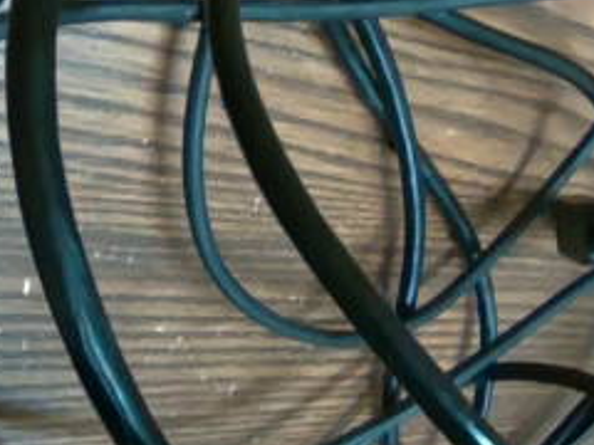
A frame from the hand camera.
Looking at this photo, what's the depth of pixel (142, 70) in centimeters? Leave out the unit.
15.2
What is the true 3D distance from pixel (142, 30) to pixel (407, 53) in centimeters? Leave out the unit.
6.9
I need to know which of pixel (142, 30) and pixel (548, 152) is farther from the camera.
pixel (548, 152)
Pixel (528, 320) is it farther from camera than pixel (407, 53)? (yes/no)
Yes.
I want to know how far pixel (201, 82) is from pixel (142, 70). Use centimeters. Leave out the unit.
1.2
